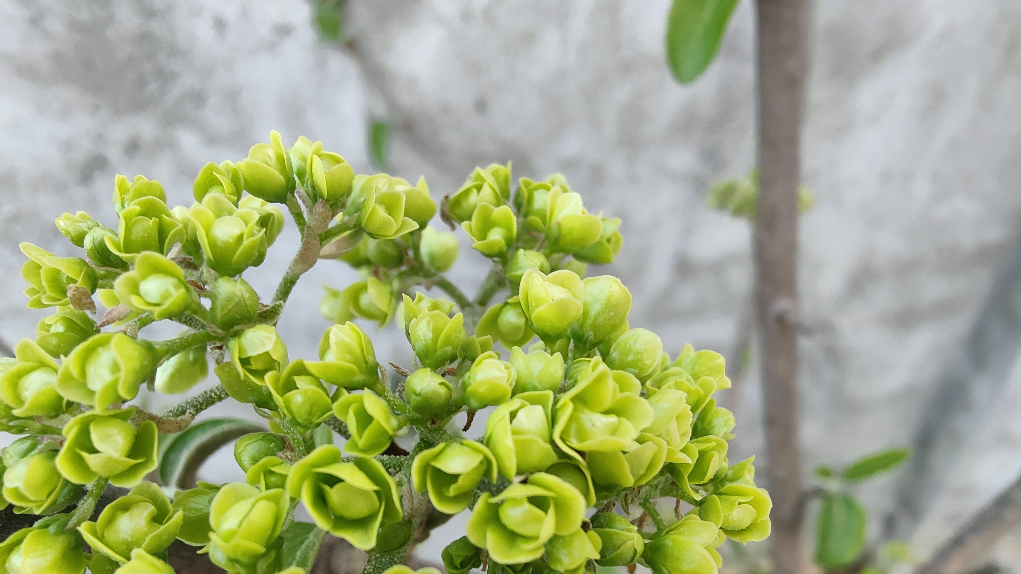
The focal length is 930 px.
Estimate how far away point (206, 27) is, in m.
0.243
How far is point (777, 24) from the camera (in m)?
0.192
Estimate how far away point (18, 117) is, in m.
0.229
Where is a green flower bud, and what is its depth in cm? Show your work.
Pixel: (603, 427)
Endpoints: (585, 361), (622, 491)
Span in the image = √((622 − 585)² + (491 − 361)²) = 135 px
Real span ≈ 1.4 cm
Depth = focal length × real span ÷ span in the image = 930 × 1.4 ÷ 135 = 9.6 cm
